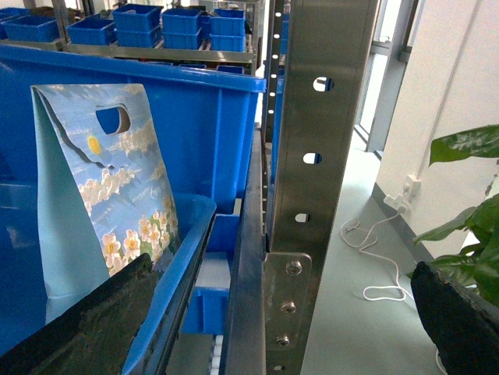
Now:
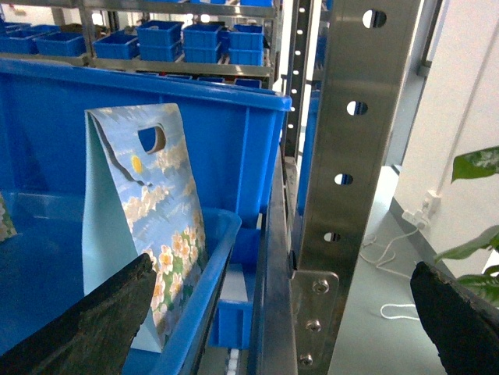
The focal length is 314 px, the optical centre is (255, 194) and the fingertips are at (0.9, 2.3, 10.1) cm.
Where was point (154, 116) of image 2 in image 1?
[116, 95]
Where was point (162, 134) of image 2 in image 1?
[126, 115]
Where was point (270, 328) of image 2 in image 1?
[241, 310]
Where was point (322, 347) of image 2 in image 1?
[298, 328]
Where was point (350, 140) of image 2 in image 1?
[317, 119]
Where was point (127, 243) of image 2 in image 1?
[86, 227]
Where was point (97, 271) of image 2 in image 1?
[56, 258]
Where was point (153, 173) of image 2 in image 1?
[114, 155]
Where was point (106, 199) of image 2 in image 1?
[60, 182]
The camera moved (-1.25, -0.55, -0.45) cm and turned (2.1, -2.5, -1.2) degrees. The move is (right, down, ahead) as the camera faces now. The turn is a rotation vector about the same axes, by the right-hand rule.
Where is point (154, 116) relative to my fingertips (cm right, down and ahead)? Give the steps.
Same point in image 1: (116, 95)
Lens distortion: small
Without the rotation = (116, 95) rotated by (-2.1, 2.5, 1.2) degrees = (135, 106)
Disparity in x = 135 − 154 = -19 px
Pixels from centre = 135 − 255 = -120 px
Depth = (focal length × move right − pixels from centre × move ahead) ÷ disparity = (314 × (-1.25) − (-120) × (-0.45)) ÷ (-19) = (-392.5 − 54) ÷ (-19) = -446.5 ÷ (-19) = 23.5 cm
Right of the camera = (x − centre x) × depth ÷ focal length = (154 − 255) × 23.5 ÷ 314 = -7.6 cm
Down from the camera = (y − centre y) × depth ÷ focal length = (116 − 194) × 23.5 ÷ 314 = -5.8 cm
Offset = (right, down, depth) − fingertips = (-7.6, -5.8, 23.5) − (0.9, 2.3, 10.1) = (-8.5, -8.1, 13.4) cm
If I closed now, would that point be between the fingertips? no
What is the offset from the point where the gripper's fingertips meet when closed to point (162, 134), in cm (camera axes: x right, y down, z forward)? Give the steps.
Same point in image 1: (126, 115)
Lens distortion: small
Without the rotation = (126, 115) rotated by (-2.1, 2.5, 1.2) degrees = (144, 126)
Disparity in x = 144 − 162 = -18 px
Pixels from centre = 144 − 255 = -111 px
Depth = (focal length × move right − pixels from centre × move ahead) ÷ disparity = (314 × (-1.25) − (-111) × (-0.45)) ÷ (-18) = (-392.5 − 49.95) ÷ (-18) = -442.45 ÷ (-18) = 24.6 cm
Right of the camera = (x − centre x) × depth ÷ focal length = (162 − 255) × 24.6 ÷ 314 = -7.3 cm
Down from the camera = (y − centre y) × depth ÷ focal length = (134 − 194) × 24.6 ÷ 314 = -4.7 cm
Offset = (right, down, depth) − fingertips = (-7.3, -4.7, 24.6) − (0.9, 2.3, 10.1) = (-8.2, -7.0, 14.5) cm
If I closed now, would that point be between the fingertips? no
